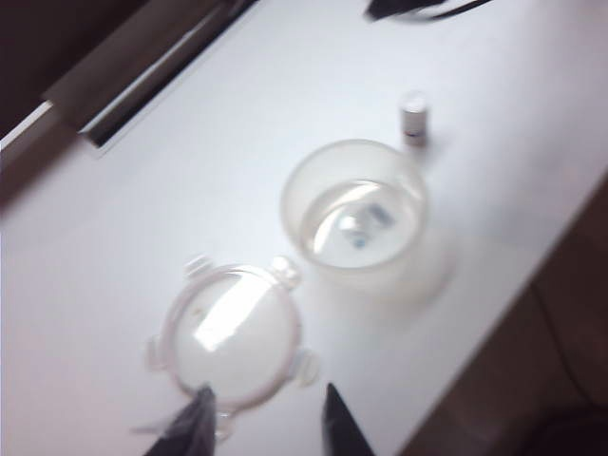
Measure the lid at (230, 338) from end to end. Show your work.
True span ≈ 16.0 cm
Opposite edges: (227, 266), (233, 409)
Span in pixels = √((233 - 227)² + (409 - 266)²) = 143 px
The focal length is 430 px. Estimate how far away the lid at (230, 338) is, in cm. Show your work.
Distance from the camera = focal length × true span / span in pixels = 430 × 16.0 / 143 = 48.1 cm
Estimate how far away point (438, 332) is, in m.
0.452
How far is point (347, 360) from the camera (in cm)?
45.7
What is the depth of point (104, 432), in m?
0.474
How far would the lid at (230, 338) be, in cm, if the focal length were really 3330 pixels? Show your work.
Distance from the camera = focal length × true span / span in pixels = 3330 × 16.0 / 143 = 372.6 cm
